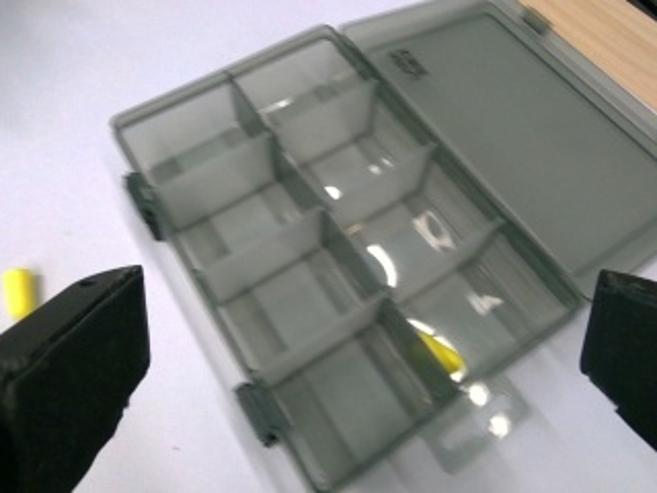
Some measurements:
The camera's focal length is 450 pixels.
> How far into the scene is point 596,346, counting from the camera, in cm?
8.4
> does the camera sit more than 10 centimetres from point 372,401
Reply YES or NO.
YES.
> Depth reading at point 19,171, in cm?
25.8
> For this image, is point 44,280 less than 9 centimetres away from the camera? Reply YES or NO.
NO.
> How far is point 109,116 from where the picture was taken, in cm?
27.4
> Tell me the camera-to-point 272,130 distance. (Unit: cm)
21.7
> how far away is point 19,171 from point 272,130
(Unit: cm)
16.1
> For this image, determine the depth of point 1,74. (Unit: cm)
29.0
